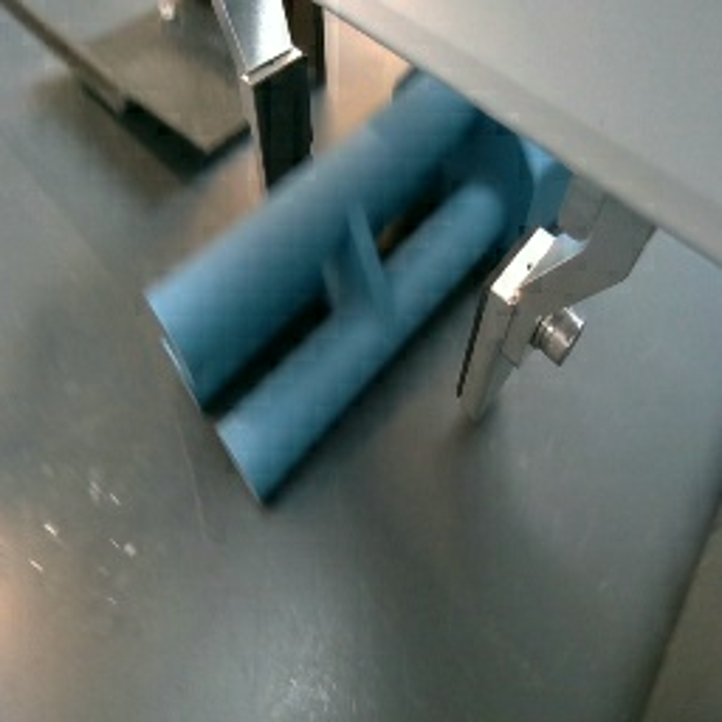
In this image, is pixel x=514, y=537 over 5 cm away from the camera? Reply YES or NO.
YES.

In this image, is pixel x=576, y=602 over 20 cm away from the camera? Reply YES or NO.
NO.

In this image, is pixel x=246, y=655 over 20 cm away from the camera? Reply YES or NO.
NO.

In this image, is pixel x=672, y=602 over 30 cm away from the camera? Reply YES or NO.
NO.

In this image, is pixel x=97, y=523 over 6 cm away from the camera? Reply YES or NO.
YES.

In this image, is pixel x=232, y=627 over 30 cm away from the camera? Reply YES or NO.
NO.

